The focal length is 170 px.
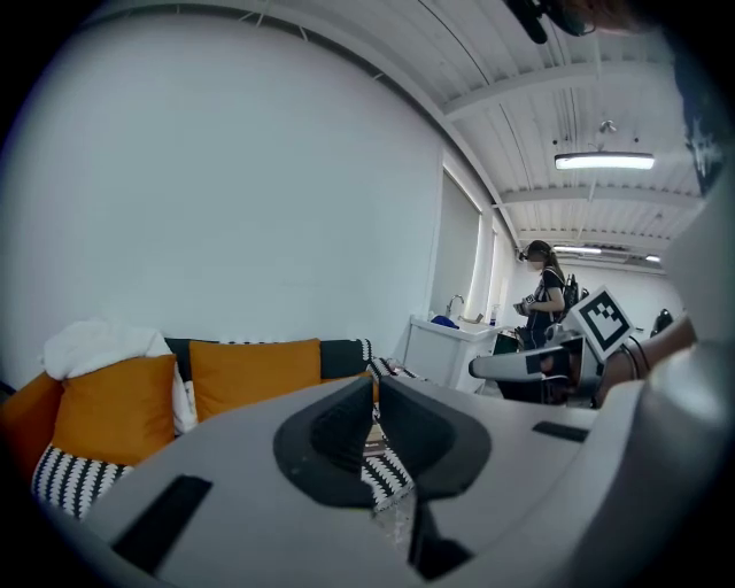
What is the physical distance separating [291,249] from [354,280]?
15.04 inches

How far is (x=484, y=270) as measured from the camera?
2.538 m

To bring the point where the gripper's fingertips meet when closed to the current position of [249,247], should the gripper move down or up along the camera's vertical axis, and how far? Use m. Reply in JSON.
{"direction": "up", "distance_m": 0.252}

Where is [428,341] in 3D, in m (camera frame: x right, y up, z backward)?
(0.435, -0.346, -1.187)

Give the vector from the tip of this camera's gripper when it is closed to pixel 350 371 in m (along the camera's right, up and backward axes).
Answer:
(-0.101, -0.360, -0.761)

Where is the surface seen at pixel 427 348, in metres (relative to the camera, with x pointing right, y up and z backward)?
(0.430, -0.399, -1.189)

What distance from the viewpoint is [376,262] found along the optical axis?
106.7 cm

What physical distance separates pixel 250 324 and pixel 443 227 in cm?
202.8

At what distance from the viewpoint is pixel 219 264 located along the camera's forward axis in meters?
0.578

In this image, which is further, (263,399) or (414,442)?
(263,399)

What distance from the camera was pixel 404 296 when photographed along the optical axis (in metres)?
1.256

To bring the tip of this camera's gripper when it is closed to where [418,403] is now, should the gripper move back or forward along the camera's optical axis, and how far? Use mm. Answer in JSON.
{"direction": "back", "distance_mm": 37}

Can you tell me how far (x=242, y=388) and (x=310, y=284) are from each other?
53.7cm

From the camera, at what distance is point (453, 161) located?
1669 millimetres

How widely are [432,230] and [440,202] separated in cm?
35.2

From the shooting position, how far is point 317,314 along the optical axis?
0.865 m

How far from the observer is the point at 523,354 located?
0.468 feet

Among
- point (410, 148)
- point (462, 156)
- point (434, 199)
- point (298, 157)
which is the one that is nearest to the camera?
point (298, 157)

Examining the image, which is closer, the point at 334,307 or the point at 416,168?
the point at 334,307

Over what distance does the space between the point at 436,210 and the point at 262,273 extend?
1499mm

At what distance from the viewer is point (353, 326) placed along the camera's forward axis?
100.2 cm

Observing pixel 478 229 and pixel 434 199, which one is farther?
pixel 478 229

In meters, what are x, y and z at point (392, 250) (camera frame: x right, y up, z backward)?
(0.160, 0.288, -1.140)

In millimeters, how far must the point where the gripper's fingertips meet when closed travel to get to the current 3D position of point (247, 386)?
648

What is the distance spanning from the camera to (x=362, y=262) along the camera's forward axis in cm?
100.4

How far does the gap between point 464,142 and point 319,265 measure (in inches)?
84.98

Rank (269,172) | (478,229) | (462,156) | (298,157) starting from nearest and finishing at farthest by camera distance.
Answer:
(269,172)
(298,157)
(462,156)
(478,229)
